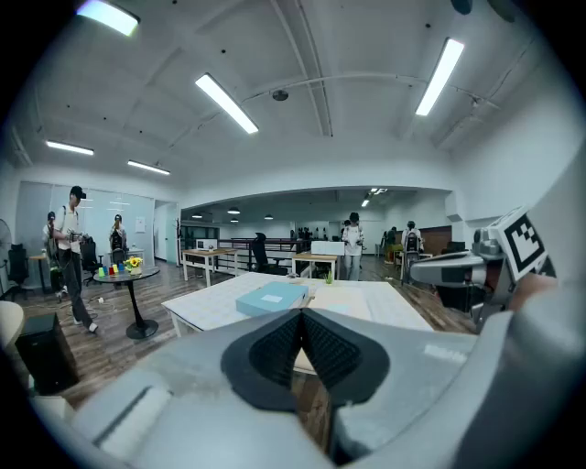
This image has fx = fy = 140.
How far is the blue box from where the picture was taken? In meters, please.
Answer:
About 0.61 metres
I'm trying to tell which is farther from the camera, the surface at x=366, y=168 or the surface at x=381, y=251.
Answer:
The surface at x=381, y=251
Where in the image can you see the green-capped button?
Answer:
This image doesn't seem to have a green-capped button in it.
